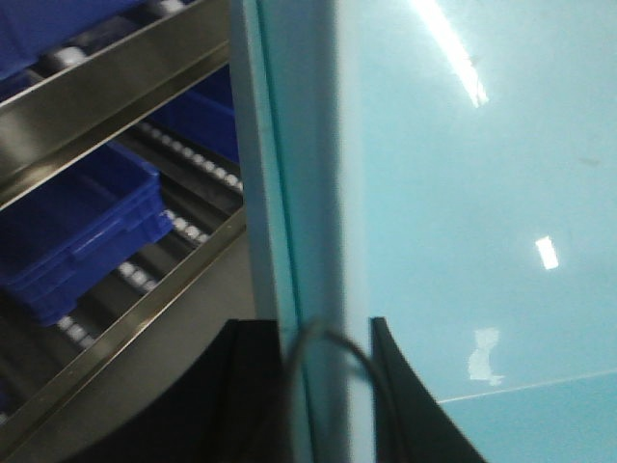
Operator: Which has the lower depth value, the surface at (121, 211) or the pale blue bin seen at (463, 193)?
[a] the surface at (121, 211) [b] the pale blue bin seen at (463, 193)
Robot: [b]
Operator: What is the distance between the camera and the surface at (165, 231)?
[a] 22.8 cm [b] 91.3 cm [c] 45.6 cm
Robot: [b]
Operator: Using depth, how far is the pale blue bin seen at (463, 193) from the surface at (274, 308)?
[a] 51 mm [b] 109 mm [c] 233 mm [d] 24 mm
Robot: [b]
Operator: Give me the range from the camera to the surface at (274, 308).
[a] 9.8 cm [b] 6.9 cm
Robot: [a]
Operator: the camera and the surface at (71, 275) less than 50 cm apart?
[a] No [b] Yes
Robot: [a]
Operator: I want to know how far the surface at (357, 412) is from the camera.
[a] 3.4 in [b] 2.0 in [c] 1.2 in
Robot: [a]
